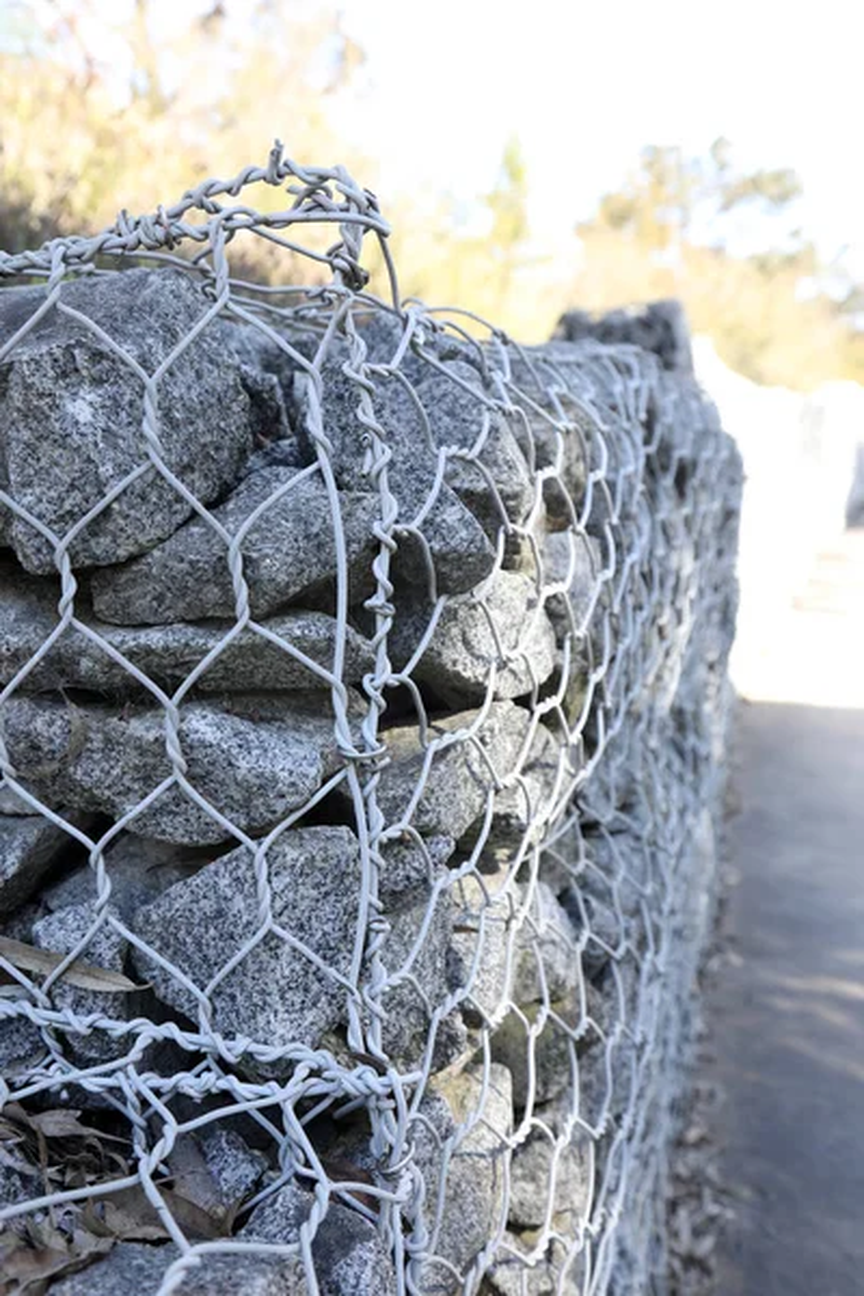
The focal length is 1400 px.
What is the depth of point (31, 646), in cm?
70.5
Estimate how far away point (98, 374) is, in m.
0.68
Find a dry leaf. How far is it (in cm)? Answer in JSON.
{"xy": [145, 1217], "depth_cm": 66.9}
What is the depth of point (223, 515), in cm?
71.1
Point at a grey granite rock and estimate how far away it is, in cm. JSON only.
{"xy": [262, 551], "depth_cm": 68.9}
